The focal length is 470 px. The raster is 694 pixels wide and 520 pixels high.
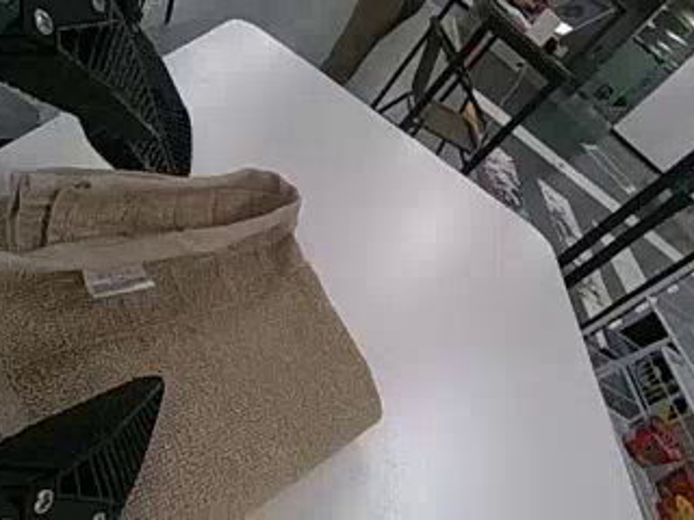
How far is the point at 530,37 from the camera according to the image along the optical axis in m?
1.579

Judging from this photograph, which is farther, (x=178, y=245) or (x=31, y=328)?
(x=178, y=245)

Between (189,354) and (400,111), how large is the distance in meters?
3.163

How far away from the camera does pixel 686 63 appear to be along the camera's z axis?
23.779ft

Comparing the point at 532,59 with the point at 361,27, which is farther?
the point at 361,27

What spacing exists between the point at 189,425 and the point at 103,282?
8.7cm

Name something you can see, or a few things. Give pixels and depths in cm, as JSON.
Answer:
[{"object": "small white fabric label", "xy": [120, 282], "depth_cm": 24.9}]

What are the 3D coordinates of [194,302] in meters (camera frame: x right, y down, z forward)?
(-0.088, 0.024, 0.271)

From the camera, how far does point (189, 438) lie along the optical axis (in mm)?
233

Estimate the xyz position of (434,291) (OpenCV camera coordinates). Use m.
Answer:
(0.088, 0.031, 0.472)

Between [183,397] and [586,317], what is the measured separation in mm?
3208

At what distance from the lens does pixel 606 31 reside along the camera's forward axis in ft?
24.401

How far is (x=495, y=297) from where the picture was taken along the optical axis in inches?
21.18

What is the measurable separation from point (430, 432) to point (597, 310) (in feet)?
10.847

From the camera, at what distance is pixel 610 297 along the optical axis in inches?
137.55

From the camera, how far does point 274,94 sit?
0.550 metres

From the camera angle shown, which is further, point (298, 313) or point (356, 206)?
point (356, 206)

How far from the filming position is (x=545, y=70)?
63.38 inches
